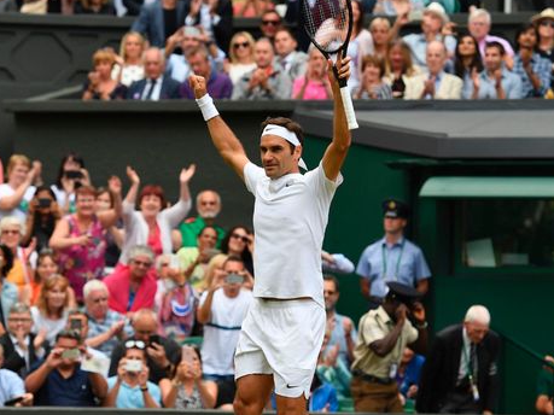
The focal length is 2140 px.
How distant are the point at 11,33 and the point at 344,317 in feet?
23.7

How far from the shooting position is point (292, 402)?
11.6 m

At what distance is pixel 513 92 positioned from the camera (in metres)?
19.4

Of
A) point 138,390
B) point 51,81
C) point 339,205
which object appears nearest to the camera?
point 138,390

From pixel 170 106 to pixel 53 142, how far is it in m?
1.32

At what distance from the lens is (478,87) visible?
64.0ft

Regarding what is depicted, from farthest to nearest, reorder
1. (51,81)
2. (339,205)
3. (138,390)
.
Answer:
(51,81), (339,205), (138,390)

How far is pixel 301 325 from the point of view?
11.6 meters

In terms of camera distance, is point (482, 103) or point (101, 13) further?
point (101, 13)

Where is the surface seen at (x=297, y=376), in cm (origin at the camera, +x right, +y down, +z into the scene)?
(11, 92, 1157)

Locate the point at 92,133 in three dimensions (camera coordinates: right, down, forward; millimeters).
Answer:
(-1808, -727, 20972)

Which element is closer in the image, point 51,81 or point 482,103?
point 482,103

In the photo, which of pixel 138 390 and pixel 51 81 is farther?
pixel 51 81

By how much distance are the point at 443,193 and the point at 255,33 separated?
4.90 metres

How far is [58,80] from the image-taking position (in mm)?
22581

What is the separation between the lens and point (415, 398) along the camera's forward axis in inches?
595

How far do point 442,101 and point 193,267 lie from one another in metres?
3.01

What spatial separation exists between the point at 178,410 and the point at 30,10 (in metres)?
9.56

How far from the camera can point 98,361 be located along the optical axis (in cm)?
1529

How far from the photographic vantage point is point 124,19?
22.3m

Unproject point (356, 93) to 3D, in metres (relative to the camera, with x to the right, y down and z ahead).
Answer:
(0.73, -1.04, 19.58)

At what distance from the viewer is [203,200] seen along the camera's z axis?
18407 mm

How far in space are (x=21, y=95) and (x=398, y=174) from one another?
5734mm
